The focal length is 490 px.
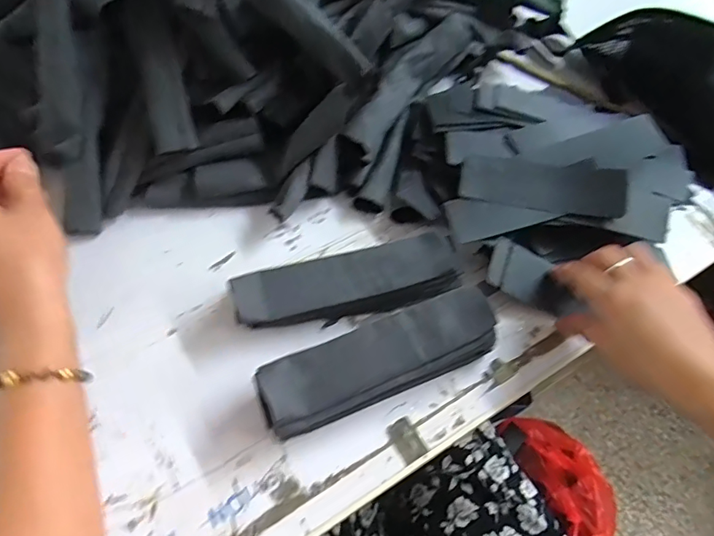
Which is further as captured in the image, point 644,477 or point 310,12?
point 644,477

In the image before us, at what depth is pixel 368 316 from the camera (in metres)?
0.433

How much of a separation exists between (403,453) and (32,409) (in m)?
0.246

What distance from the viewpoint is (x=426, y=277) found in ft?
1.395

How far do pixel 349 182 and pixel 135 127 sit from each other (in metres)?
0.203

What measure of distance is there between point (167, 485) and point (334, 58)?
0.379 m

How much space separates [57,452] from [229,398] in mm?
130

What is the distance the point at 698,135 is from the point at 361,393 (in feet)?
1.618

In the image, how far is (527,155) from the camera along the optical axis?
473 millimetres

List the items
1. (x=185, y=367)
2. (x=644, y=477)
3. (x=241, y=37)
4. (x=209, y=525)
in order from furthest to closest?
(x=644, y=477), (x=241, y=37), (x=185, y=367), (x=209, y=525)

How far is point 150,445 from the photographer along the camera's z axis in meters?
0.378

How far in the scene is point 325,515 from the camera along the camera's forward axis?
1.168 ft

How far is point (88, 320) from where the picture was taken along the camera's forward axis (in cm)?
43.2

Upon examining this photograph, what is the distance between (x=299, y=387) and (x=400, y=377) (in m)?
0.078

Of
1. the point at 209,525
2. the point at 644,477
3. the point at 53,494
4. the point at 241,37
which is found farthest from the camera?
the point at 644,477

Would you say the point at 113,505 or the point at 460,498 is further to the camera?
the point at 460,498

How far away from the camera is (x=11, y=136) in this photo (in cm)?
48.5

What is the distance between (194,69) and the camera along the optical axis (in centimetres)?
46.8

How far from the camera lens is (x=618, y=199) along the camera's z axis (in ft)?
1.436

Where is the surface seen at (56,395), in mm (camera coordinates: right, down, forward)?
(-177, 75, 296)

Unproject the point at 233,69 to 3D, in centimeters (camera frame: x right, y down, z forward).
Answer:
(-11.5, -18.6, 46.2)

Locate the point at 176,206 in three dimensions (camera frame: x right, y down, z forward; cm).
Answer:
(-17.8, -6.0, 49.1)

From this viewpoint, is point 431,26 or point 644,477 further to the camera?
point 644,477
